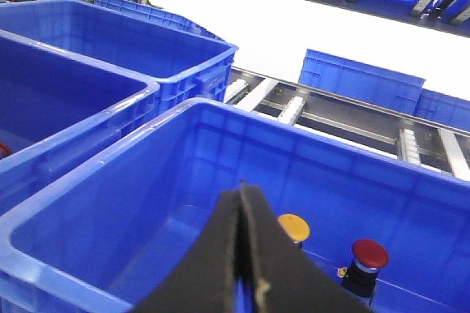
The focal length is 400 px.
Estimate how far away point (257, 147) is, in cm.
47.8
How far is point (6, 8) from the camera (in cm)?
71.6
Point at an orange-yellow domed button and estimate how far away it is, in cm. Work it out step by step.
Location: (293, 224)
Edge pixels: (286, 214), (306, 239)
Apparent span = √((306 − 286)² + (239 − 214)²) = 32 px
Actual span ≈ 3.4 cm
Distance = focal length × actual span / apparent span = 400 × 3.4 / 32 = 42.5 cm
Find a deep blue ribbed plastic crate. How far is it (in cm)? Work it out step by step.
Location: (394, 90)
Edge pixels: (302, 67), (418, 96)
Apparent span = √((418 − 302)² + (96 − 67)²) = 120 px
Actual span ≈ 35.5 cm
Distance = focal length × actual span / apparent span = 400 × 35.5 / 120 = 118.3 cm
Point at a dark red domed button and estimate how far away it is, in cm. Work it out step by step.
Location: (370, 254)
Edge pixels: (353, 253), (386, 253)
Apparent span = 386 − 353 = 33 px
Actual span ≈ 3.5 cm
Distance = focal length × actual span / apparent span = 400 × 3.5 / 33 = 42.4 cm
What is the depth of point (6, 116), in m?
0.60
